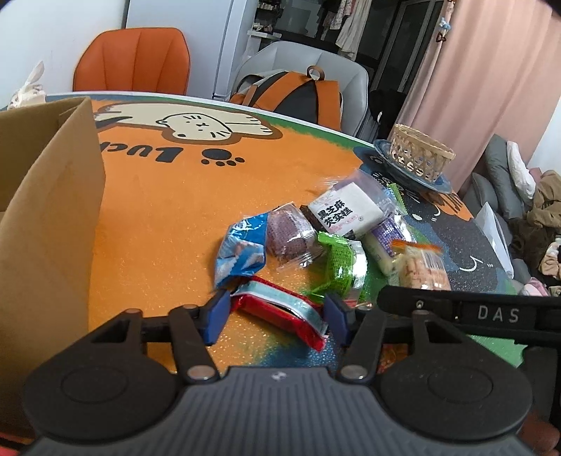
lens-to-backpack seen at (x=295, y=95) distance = 70.6 centimeters
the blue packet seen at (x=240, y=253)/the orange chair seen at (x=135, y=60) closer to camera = The blue packet
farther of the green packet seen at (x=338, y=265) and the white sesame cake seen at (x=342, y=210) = The white sesame cake
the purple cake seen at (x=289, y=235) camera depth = 19.8 centimeters
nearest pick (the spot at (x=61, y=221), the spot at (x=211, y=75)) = The spot at (x=61, y=221)
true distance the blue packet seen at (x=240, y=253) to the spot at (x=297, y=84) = 73.8 centimeters
